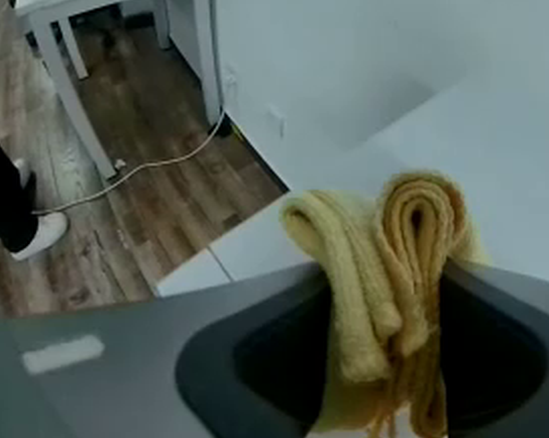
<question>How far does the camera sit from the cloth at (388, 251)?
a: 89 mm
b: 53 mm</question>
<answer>a</answer>
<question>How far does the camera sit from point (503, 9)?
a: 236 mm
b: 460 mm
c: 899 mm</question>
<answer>a</answer>
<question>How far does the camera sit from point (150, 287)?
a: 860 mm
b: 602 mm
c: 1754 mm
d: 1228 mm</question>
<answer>d</answer>
